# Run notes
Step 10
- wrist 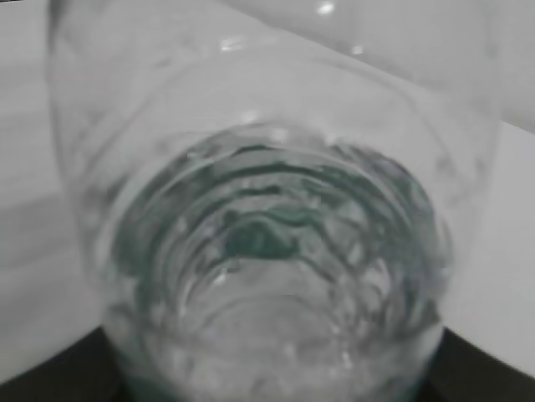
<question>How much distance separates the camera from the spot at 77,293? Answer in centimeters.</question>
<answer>~20.5 cm</answer>
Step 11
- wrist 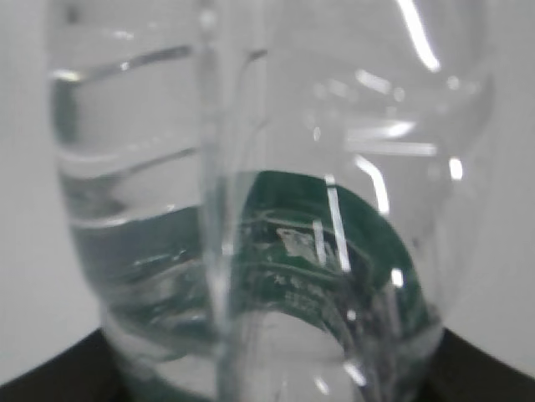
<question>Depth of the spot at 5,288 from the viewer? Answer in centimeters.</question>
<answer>~29.3 cm</answer>
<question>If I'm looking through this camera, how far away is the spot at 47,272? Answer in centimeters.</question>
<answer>~34.2 cm</answer>
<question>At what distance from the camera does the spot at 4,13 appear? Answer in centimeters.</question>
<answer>~29.8 cm</answer>
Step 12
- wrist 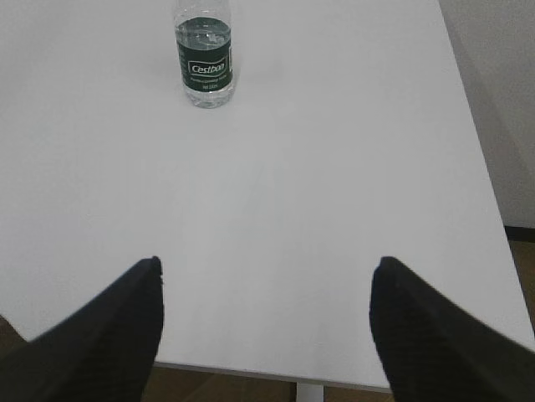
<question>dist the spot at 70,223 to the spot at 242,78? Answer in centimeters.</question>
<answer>~27.8 cm</answer>
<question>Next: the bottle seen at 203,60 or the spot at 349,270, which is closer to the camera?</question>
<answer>the spot at 349,270</answer>
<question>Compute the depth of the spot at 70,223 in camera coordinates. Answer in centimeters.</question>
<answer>~40.1 cm</answer>
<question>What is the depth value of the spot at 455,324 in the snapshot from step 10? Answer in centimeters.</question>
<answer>~20.3 cm</answer>
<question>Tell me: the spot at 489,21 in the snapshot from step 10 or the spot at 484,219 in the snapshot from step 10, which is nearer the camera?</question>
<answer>the spot at 484,219 in the snapshot from step 10</answer>
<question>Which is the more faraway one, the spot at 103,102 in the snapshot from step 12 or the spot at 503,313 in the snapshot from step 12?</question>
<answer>the spot at 103,102 in the snapshot from step 12</answer>
